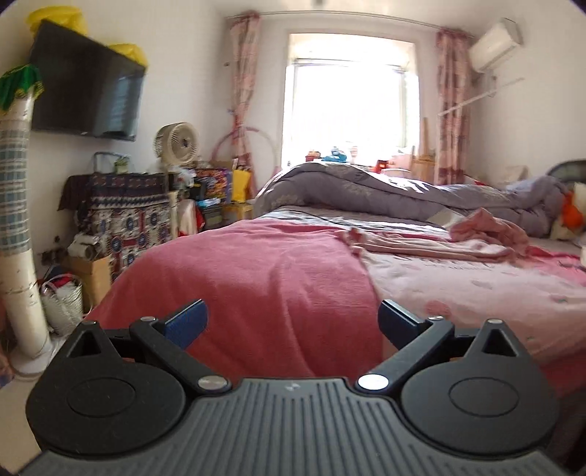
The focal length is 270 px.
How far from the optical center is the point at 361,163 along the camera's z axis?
3.259 m

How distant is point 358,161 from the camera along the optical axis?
327.9 centimetres

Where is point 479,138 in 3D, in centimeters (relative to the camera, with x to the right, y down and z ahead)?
(195.8, -105.2, 227.0)

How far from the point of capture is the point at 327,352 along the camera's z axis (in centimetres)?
22.2

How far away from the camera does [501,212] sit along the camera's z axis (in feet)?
3.508

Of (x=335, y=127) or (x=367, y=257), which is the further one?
(x=335, y=127)

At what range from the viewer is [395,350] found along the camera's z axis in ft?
0.708

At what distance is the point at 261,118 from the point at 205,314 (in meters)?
2.846

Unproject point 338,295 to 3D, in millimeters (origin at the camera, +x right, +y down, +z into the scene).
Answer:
(45, 58, 272)

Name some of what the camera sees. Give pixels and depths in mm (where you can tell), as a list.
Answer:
- curtained window [350, 99]
- fan [178, 144]: 1395 mm
- bed [278, 264]: 323 mm
- wall-mounted television [86, 86]: 897 mm

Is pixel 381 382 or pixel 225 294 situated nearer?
pixel 381 382

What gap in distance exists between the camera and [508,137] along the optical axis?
1.814 meters

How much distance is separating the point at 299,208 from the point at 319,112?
254.3 cm

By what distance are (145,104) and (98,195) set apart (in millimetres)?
918

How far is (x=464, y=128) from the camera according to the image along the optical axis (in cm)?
219.2

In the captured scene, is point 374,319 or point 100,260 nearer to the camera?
point 374,319

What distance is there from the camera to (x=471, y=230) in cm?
66.4

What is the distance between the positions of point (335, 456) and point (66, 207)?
1.473 meters
